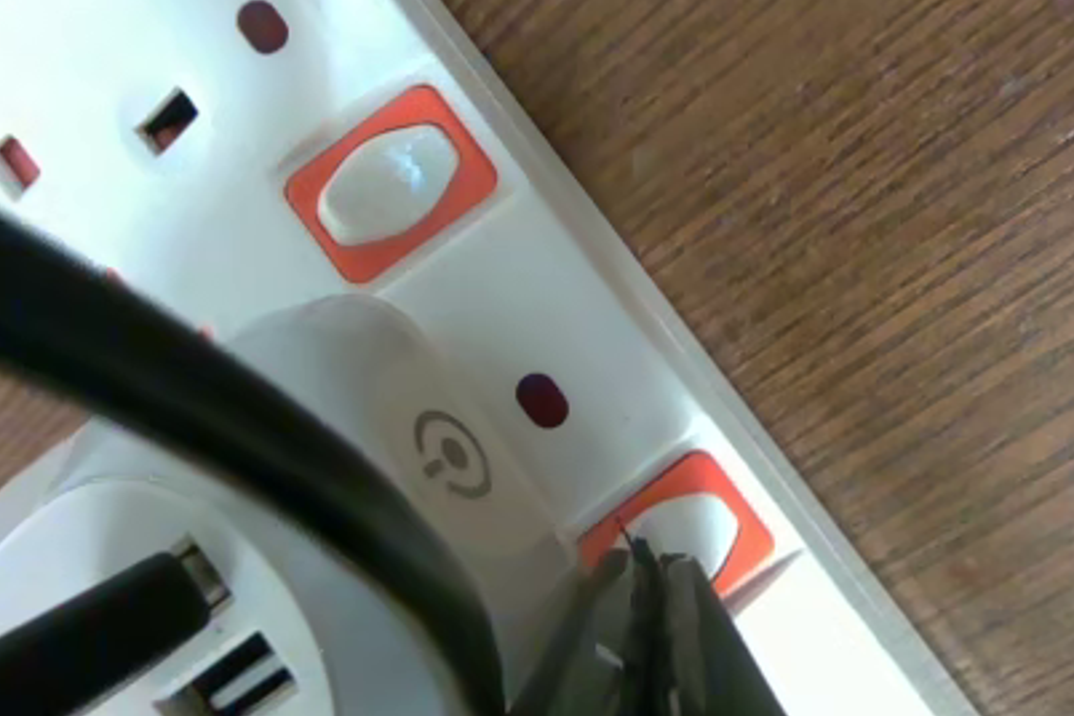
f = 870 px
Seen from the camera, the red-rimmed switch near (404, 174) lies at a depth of 10 centimetres.
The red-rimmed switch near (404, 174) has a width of 2 centimetres.
